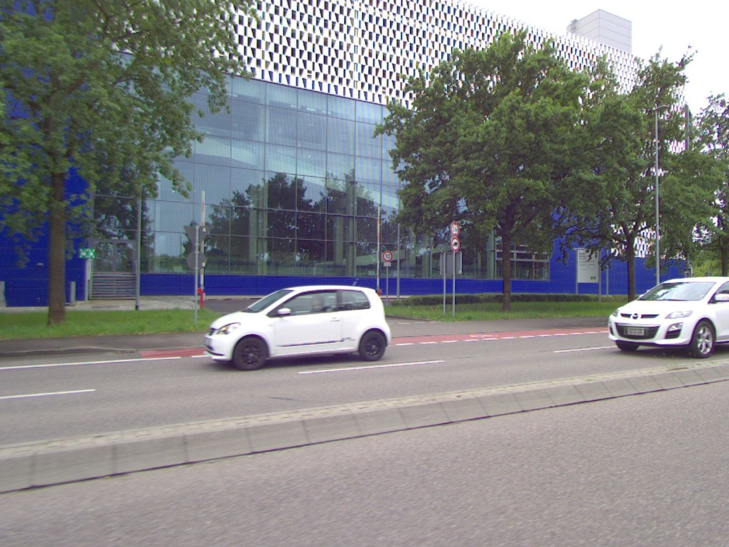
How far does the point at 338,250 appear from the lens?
64426mm

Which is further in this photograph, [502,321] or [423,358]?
[502,321]

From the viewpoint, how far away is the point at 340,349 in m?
10.1

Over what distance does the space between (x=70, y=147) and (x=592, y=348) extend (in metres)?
15.5

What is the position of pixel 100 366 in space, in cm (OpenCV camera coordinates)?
(-463, 157, 945)

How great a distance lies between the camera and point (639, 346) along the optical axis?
37.4 ft

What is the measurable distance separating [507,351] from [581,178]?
1314 cm

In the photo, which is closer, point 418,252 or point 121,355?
point 121,355

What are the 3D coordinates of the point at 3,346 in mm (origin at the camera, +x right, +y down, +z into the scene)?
(-7962, 1555, 12049)

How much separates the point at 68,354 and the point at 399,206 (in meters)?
20.7

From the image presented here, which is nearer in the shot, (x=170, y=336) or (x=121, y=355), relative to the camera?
(x=121, y=355)

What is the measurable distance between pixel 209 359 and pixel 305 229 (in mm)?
49616

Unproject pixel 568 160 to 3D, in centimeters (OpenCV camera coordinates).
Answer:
(950, -507, 2346)

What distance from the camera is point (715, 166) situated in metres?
31.8

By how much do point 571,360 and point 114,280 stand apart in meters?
32.8

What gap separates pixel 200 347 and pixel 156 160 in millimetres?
8572

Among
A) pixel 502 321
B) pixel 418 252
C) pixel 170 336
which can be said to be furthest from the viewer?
pixel 418 252

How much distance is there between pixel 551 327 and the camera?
1733 centimetres

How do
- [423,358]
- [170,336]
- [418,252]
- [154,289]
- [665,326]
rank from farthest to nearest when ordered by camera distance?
[418,252]
[154,289]
[170,336]
[665,326]
[423,358]

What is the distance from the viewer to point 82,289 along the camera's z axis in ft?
101

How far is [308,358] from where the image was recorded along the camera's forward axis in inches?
396

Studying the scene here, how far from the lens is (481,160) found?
70.7ft

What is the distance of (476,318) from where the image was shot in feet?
65.7
